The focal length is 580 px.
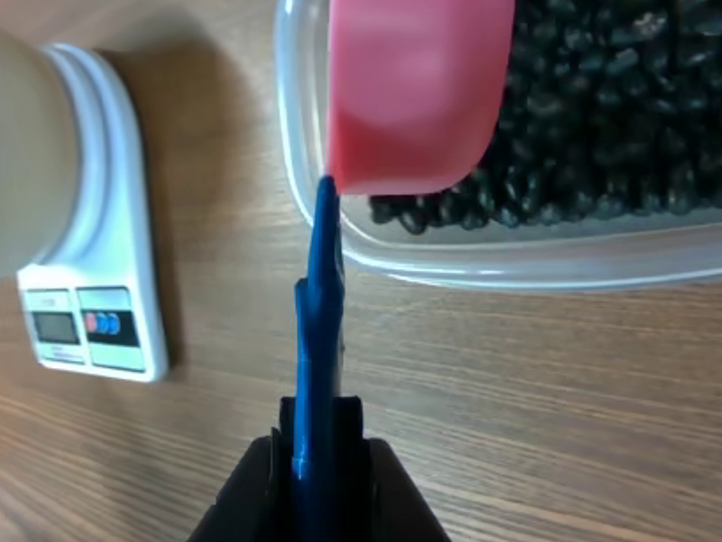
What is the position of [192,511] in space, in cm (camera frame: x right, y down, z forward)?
(-10.8, 15.3, 36.3)

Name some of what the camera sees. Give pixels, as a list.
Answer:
- clear plastic tub (561,255)
- pink scoop (416,61)

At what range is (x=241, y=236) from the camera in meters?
0.309

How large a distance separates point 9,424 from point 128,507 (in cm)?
19.0

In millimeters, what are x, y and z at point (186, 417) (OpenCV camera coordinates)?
(-109, 91, 355)

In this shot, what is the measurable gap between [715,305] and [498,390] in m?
0.083

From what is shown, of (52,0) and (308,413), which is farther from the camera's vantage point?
(52,0)

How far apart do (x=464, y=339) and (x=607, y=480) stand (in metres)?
0.072

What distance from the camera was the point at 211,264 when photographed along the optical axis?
1.069ft

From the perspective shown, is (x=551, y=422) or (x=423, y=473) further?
(x=423, y=473)

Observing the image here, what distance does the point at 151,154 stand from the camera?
0.346 metres

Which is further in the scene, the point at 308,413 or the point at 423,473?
the point at 423,473

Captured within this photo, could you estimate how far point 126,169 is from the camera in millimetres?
329

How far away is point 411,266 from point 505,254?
0.028m

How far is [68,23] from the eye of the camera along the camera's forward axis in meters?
0.384

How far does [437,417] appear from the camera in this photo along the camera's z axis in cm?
25.2

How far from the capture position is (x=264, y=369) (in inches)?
12.21

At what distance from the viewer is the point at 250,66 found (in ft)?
0.956
